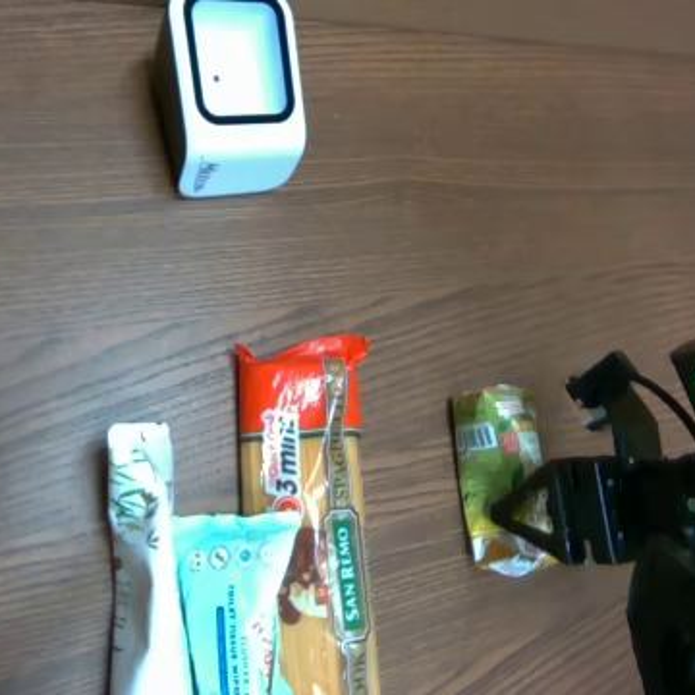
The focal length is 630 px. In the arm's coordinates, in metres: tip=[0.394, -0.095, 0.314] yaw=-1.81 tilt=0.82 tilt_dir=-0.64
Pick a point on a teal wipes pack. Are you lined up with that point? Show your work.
Teal wipes pack: pixel (234, 549)
Going straight down, the gripper lands at: (80, 535)
Offset right in the picture ~ 0.086 m
Offset up in the picture ~ -0.006 m
Picture right, in the arm's axes = (cos(yaw), sin(yaw)) = (cos(-1.81), sin(-1.81)) = (-0.237, -0.972)
Picture up, in the arm's axes = (-sin(yaw), cos(yaw)) = (0.972, -0.237)
Move = offset right * picture right + offset up * picture up = 0.086 * (-0.237, -0.972) + (-0.006) * (0.972, -0.237) = (-0.026, -0.082) m
New position = tip + move = (0.394, -0.095) + (-0.026, -0.082) = (0.368, -0.177) m
Length of the move = sqrt((-0.026)**2 + (-0.082)**2) = 0.086 m
Lined up (within 0.02 m)? 0.086 >= 0.02, so no
